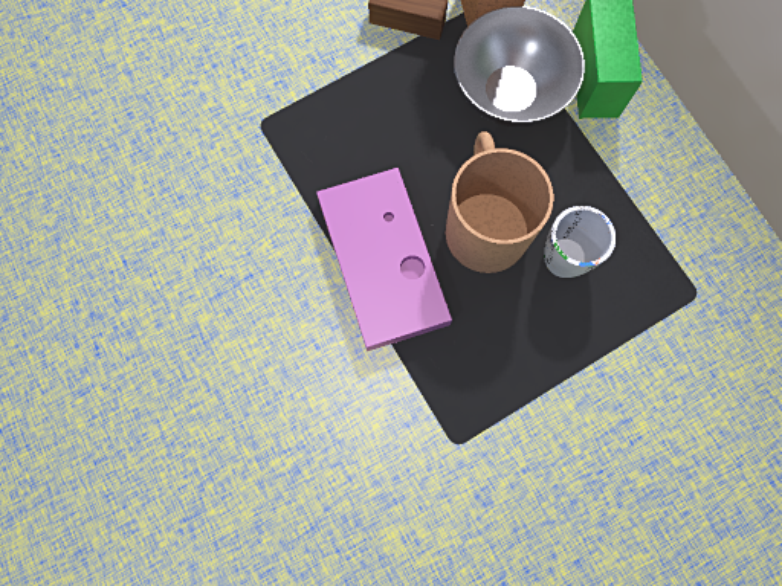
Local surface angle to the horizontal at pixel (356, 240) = 0°
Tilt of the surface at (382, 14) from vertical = 1°
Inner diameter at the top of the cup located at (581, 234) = 0.045 m
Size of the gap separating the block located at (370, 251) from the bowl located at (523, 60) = 0.084 m
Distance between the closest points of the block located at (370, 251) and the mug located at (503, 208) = 0.022 m
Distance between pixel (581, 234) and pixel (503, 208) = 0.072 m
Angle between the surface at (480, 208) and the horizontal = 0°
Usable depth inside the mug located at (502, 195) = 0.083 m
